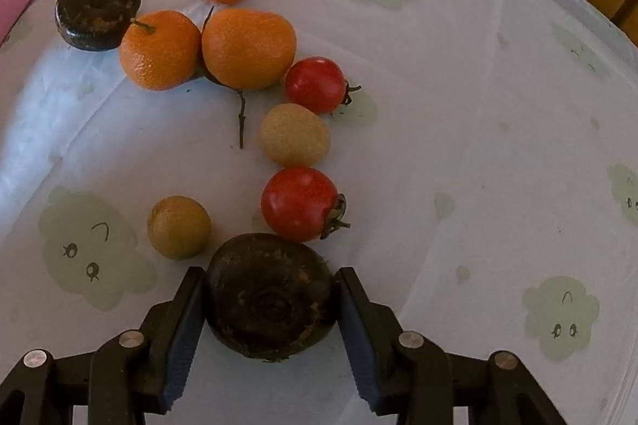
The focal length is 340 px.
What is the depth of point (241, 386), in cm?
10.7
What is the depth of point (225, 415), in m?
0.103
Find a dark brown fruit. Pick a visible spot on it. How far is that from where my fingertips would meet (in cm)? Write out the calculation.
Where the fingertips would meet: pixel (273, 278), depth ≈ 12.9 cm
Dark brown fruit: pixel (270, 296), depth ≈ 9.8 cm
Forward = object depth - fingertip depth = 9.8 - 12.9 = -3.1 cm
Right of the fingertips ≈ -0.1 cm
Down from the fingertips ≈ -0.3 cm
Distance = √(forward² + right² + down²) = √((-3.1)² + (-0.1)² + (-0.3)²) = 3.1 cm
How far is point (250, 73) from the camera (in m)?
0.131
